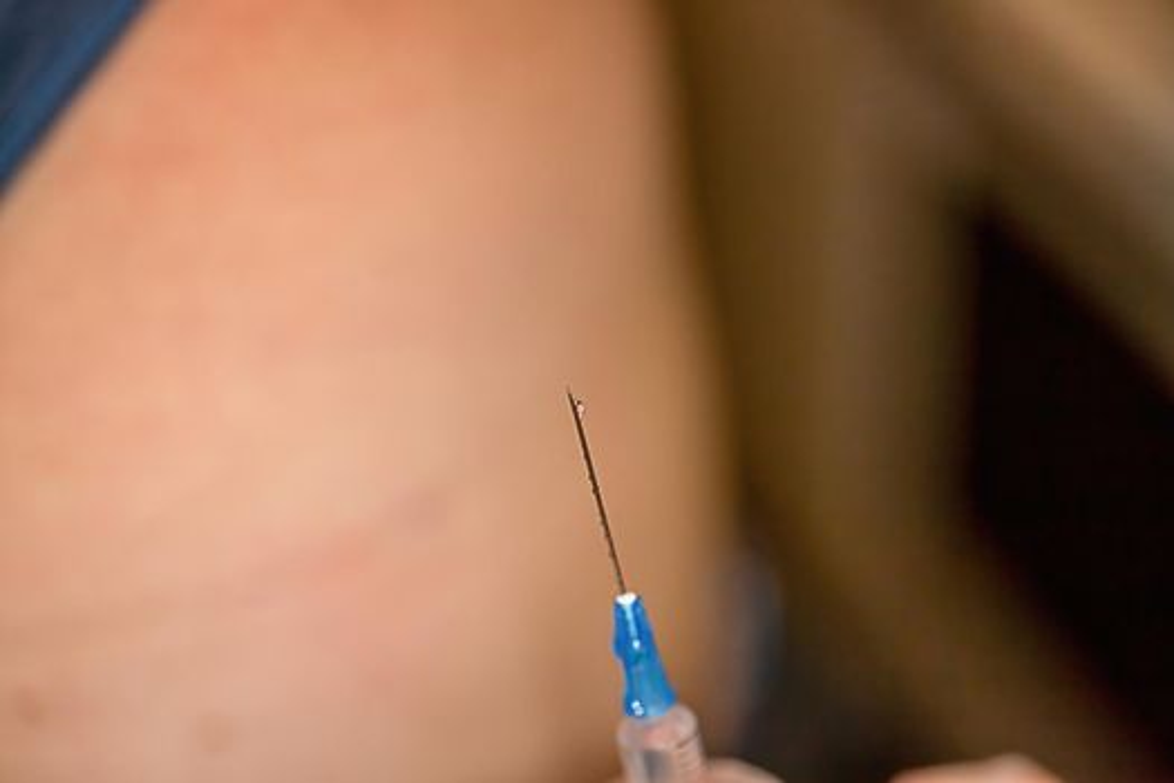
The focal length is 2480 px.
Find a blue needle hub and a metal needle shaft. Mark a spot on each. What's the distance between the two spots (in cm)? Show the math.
Blue needle hub: pixel (640, 661), depth ≈ 27.6 cm
Metal needle shaft: pixel (595, 488), depth ≈ 29.1 cm
Difference across the image ≈ 1.9 cm
Depth difference = 29.1 - 27.6 = 1.5 cm
Distance = √(difference across the image² + depth difference²) = √(1.9² + 1.5²) = 2.4 cm
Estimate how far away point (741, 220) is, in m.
0.403
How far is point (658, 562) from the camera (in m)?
0.347
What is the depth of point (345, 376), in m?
0.298
